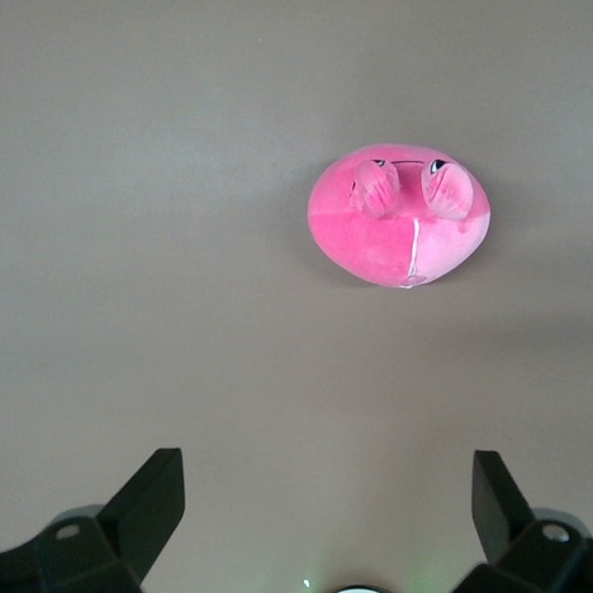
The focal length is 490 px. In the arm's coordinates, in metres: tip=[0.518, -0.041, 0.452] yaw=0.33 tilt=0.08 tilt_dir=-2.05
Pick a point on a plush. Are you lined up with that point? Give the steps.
Plush: at (398, 213)
Going straight down, the gripper lands at: (372, 291)
Offset right in the image ≈ 0.030 m
Offset up in the image ≈ 0.092 m
Image right, in the arm's axes = (cos(yaw), sin(yaw)) = (cos(0.33), sin(0.33)) = (0.946, 0.324)
Image up, in the arm's axes = (-sin(yaw), cos(yaw)) = (-0.324, 0.946)
Move = offset right × image right + offset up × image up = 0.030 × (0.946, 0.324) + 0.092 × (-0.324, 0.946) = (-0.001, 0.097) m
Goal = tip + move = (0.518, -0.041) + (-0.001, 0.097) = (0.517, 0.056) m
Distance to move = √((-0.001)² + 0.097²) = 0.097 m
Lined up (within 0.02 m)? 0.097 ≥ 0.02, so no
